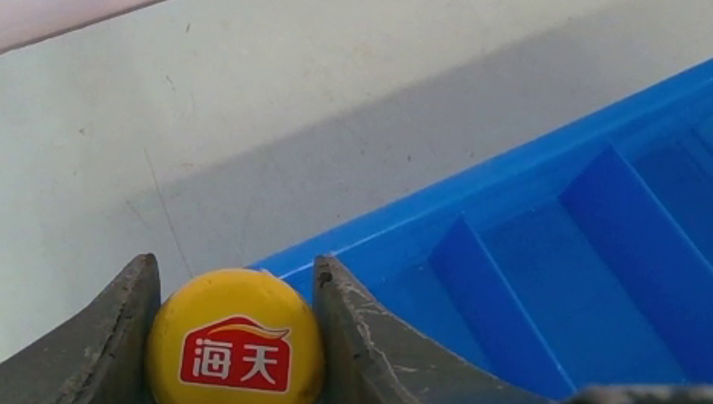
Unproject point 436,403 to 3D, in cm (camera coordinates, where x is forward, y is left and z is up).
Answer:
(7.0, -0.8, -2.1)

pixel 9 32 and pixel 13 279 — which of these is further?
pixel 9 32

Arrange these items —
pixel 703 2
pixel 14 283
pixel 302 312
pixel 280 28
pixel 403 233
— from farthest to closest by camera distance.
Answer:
pixel 703 2 → pixel 280 28 → pixel 14 283 → pixel 403 233 → pixel 302 312

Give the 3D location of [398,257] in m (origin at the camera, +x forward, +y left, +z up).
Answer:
(0.311, -0.018, -0.026)

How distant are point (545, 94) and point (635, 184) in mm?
105

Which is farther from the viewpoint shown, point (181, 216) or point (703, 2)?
point (703, 2)

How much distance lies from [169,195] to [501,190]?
16.8 cm

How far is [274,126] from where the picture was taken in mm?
370

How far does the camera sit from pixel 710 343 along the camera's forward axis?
32.1 cm

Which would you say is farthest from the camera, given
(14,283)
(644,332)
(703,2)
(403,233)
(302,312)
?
(703,2)

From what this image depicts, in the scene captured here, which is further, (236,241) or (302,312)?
(236,241)

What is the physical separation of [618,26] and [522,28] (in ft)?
0.199

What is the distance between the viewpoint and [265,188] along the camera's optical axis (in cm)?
35.3

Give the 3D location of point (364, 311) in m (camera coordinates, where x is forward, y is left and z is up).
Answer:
(0.109, -0.001, -0.018)

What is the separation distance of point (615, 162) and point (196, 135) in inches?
8.29

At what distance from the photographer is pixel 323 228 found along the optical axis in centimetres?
34.9

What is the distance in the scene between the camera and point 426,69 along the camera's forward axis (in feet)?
1.317

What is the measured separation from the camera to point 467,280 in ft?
1.030

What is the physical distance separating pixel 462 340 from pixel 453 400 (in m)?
0.267

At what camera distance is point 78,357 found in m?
0.083

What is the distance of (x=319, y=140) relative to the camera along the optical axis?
1.217 ft

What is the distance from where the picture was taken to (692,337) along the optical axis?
0.329 metres
